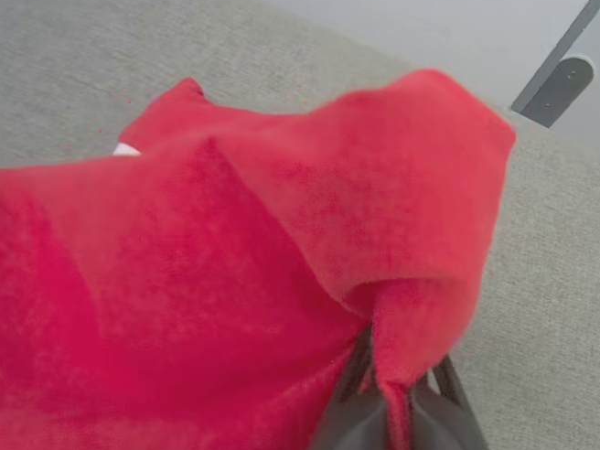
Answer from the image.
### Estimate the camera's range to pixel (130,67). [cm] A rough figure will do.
approximately 27 cm

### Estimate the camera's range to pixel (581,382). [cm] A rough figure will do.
approximately 22 cm

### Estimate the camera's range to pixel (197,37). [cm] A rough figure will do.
approximately 28 cm

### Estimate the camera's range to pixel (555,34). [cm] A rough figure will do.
approximately 43 cm

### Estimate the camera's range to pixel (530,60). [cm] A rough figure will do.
approximately 46 cm

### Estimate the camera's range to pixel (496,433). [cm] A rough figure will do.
approximately 21 cm

